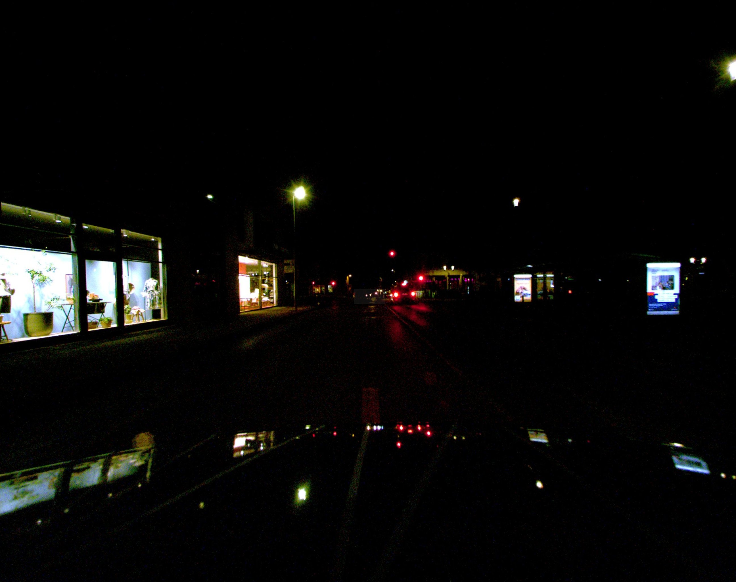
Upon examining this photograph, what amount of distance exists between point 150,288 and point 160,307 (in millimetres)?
827

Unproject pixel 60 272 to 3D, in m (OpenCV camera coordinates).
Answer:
(-9.04, -0.63, 7.56)

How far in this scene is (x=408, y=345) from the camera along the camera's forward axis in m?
7.36

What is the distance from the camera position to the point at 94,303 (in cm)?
806

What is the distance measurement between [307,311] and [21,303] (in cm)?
1276

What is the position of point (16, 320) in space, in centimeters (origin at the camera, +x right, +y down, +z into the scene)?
(-907, 68, 665)

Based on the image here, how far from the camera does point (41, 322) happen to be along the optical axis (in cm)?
667

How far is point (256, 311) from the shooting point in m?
17.6

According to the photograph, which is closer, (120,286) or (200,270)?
(120,286)

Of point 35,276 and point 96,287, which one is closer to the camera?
point 35,276

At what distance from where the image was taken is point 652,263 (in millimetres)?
10288

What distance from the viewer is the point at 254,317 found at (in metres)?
14.5

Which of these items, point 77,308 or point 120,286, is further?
point 120,286

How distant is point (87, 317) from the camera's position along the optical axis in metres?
7.70

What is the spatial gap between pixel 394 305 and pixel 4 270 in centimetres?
2110

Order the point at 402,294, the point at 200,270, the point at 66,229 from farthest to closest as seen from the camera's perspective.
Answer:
1. the point at 402,294
2. the point at 200,270
3. the point at 66,229

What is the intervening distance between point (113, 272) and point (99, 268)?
0.46 m

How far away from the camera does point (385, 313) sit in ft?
56.7

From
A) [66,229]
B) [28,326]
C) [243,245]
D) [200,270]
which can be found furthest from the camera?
[243,245]

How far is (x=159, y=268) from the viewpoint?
10246 millimetres

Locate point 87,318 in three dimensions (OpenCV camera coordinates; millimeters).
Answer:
(-8402, 733, 7693)

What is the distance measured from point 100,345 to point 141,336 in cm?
140

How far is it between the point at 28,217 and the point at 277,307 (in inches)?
594
